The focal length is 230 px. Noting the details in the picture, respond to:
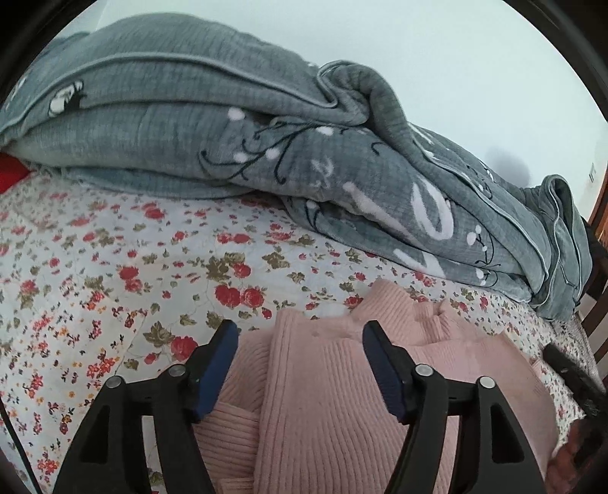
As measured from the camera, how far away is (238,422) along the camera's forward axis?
8.3 centimetres

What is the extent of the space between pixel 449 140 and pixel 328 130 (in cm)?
47.9

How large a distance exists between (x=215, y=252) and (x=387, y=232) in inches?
8.13

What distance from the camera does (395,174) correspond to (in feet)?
0.784

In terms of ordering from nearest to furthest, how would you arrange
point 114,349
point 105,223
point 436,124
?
point 114,349 → point 105,223 → point 436,124

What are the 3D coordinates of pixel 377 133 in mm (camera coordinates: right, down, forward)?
(106, -182, 275)

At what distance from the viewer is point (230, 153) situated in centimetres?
22.3

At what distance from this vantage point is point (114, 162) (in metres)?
0.206

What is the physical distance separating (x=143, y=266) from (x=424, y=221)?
0.312m

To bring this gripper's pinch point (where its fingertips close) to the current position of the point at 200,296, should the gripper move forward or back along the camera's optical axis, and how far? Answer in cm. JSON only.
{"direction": "forward", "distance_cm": 4.0}

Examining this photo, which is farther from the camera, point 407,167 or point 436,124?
point 436,124

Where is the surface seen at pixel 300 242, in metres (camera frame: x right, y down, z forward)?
(0.000, -0.026, 0.268)

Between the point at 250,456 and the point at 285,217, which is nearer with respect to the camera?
the point at 250,456

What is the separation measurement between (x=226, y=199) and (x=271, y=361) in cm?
24.6

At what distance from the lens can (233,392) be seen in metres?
0.103

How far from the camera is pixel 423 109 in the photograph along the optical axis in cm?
44.9

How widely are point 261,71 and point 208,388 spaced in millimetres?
307

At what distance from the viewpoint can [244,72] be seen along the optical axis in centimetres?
19.2

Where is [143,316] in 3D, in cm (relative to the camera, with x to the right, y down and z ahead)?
(-11.0, 3.7, 13.5)

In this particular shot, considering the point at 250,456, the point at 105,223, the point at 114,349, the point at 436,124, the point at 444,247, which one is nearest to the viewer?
the point at 250,456

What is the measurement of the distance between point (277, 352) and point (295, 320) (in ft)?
0.087

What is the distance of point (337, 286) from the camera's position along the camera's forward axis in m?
0.230

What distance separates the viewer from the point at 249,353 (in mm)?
131

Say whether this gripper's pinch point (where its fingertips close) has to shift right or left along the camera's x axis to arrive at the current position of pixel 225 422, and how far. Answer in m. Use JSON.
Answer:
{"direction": "left", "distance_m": 0.032}

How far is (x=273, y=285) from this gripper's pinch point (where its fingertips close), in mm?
84

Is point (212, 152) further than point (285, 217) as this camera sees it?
No

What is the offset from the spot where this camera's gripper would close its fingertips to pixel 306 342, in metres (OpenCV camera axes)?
(0.004, 0.014, 0.011)
